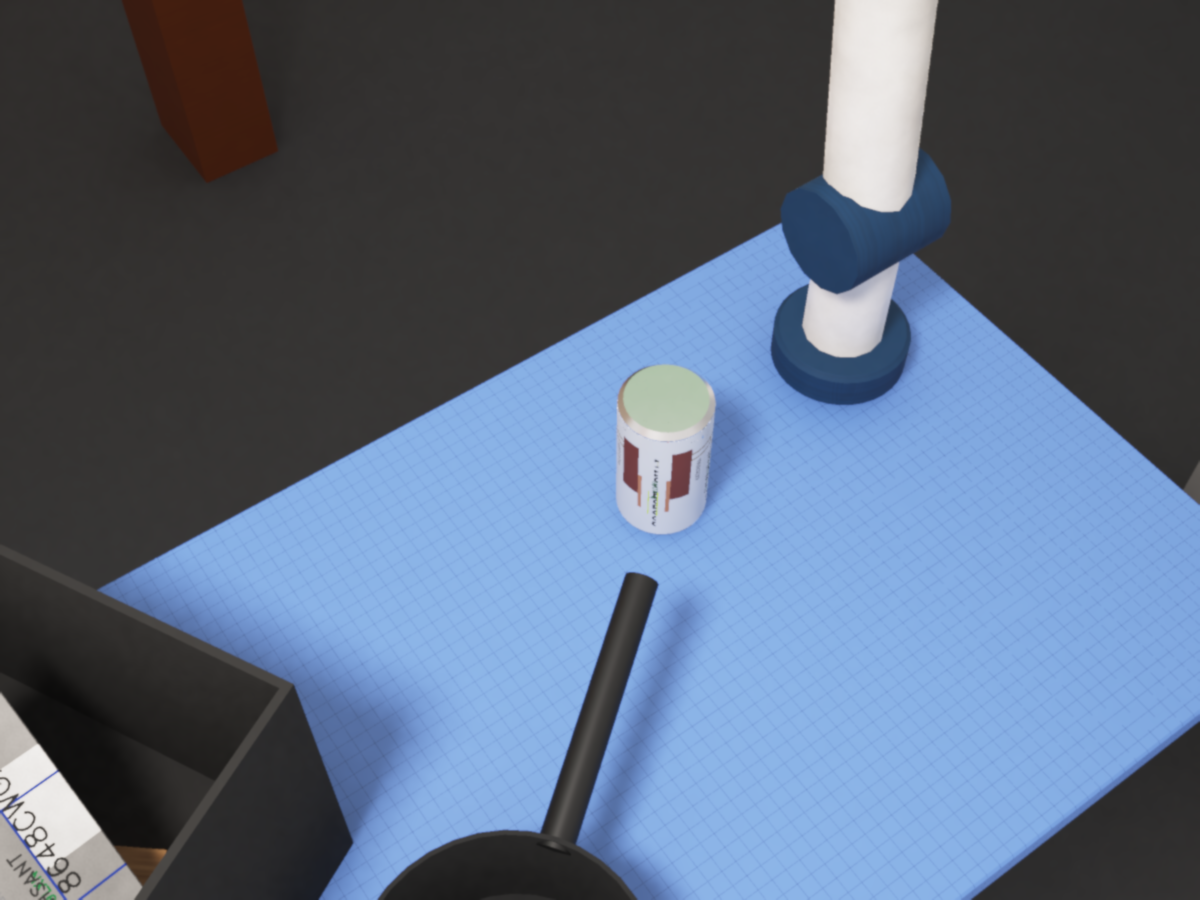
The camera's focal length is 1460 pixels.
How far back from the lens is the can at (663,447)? 97.0cm from the camera.
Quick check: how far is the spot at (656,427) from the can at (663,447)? About 1.5cm.
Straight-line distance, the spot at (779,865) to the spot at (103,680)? Just about 43.2cm.
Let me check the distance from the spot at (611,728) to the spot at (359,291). That's roughly 165.6cm.
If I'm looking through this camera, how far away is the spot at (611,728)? The camera is 86.4cm from the spot at (611,728).
